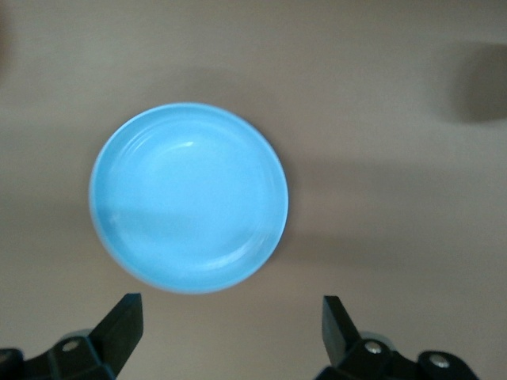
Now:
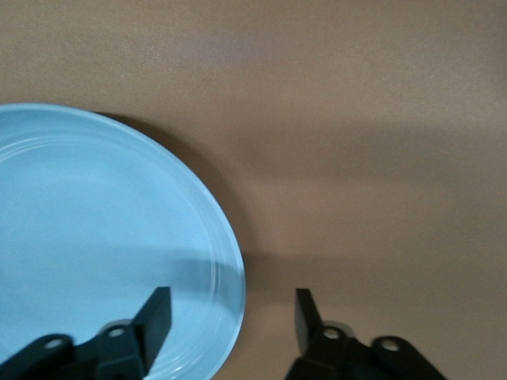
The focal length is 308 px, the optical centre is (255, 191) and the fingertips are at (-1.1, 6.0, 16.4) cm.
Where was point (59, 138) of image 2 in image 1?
[191, 122]
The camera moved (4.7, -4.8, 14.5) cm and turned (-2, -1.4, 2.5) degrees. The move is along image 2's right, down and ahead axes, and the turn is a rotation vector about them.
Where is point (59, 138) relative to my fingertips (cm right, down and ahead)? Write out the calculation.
In image 1: (191, 122)
Lens distortion: small
With the camera's turn undone = (191, 122) rotated by (2, 1.4, -2.5) degrees = (195, 114)
Disparity in x = 195 - 59 = 136 px
Pixels from centre = 195 - 255 = -60 px
Depth = (focal length · move right - pixels from centre · move ahead) / disparity = (308 · 4.7 - (-60) · 14.5) / 136 = (1447.6 - (-870)) / 136 = 2317.6 / 136 = 17.0 cm
Right of the camera = (x - centre x) · depth / focal length = (59 - 255) · 17.0 / 308 = -10.8 cm
Down from the camera = (y - centre y) · depth / focal length = (138 - 191) · 17.0 / 308 = -2.9 cm
Offset = (right, down, depth) - fingertips = (-10.8, -2.9, 17.0) - (-1.1, 6.0, 16.4) = (-9.7, -8.9, 0.6) cm
Between the fingers? no
